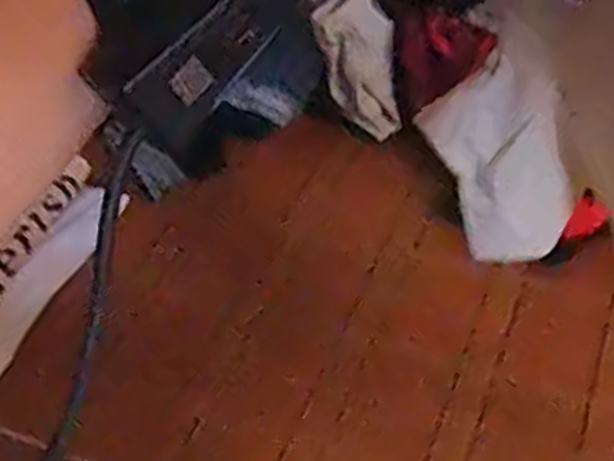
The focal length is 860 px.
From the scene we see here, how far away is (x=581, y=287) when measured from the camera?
0.733m

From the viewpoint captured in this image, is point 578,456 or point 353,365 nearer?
point 578,456

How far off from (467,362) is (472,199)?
0.629 ft

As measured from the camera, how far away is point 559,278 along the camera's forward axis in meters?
0.745

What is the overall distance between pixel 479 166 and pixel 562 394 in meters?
0.232

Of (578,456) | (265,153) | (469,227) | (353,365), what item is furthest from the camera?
(265,153)

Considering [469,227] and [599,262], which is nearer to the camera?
[469,227]

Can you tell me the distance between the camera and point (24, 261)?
750 mm

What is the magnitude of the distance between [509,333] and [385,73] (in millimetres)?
308

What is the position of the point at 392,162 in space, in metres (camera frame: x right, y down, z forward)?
(0.086, -0.068, 0.861)

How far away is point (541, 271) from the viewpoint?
0.755m

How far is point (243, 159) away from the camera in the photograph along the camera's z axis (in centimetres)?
83.9

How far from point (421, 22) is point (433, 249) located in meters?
0.233

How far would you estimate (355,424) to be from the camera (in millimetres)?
648

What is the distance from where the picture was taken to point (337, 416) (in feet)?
2.141

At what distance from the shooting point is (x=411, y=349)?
27.69 inches

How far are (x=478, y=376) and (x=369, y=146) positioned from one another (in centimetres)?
28.7

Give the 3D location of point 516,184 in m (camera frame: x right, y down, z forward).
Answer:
(0.132, -0.029, 0.536)

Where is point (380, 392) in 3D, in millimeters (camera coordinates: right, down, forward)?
(57, 127, 670)

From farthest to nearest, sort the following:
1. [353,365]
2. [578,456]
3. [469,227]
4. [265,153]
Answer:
[265,153] > [353,365] > [578,456] > [469,227]

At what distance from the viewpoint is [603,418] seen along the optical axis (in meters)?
0.647

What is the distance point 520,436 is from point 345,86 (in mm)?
396
